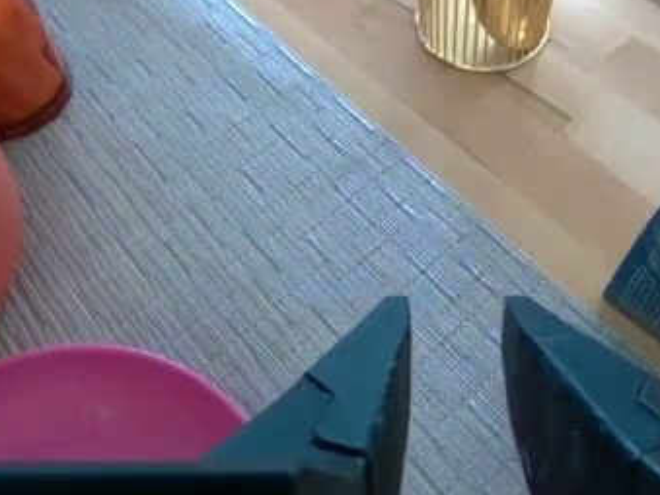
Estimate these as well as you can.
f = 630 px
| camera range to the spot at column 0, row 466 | 39 mm |
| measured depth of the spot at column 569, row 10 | 365 mm |
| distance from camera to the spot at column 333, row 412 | 68 mm |
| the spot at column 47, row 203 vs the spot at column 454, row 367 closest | The spot at column 454, row 367 |
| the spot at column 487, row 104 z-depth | 341 mm |
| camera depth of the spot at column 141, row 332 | 304 mm |
